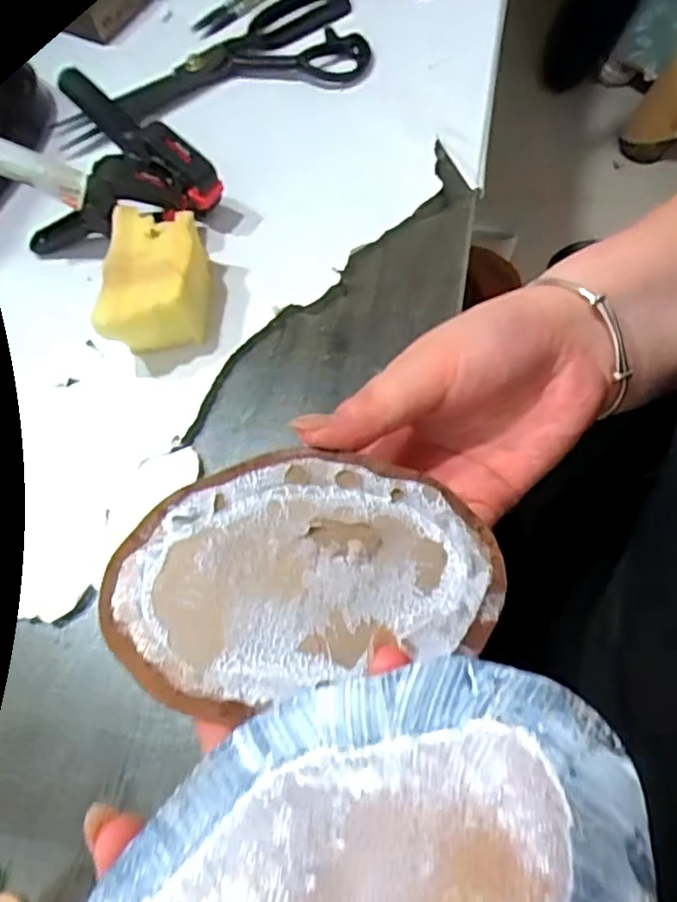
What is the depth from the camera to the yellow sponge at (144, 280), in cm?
37.7
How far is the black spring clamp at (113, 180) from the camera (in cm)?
40.0
